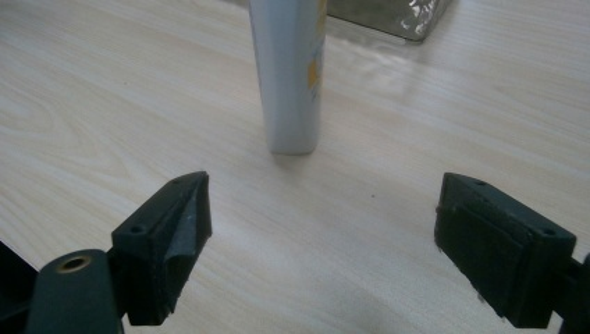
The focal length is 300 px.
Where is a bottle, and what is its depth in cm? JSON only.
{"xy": [287, 21], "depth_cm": 12.2}
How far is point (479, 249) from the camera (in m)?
0.080
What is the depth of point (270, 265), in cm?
15.0
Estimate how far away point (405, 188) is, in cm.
17.4
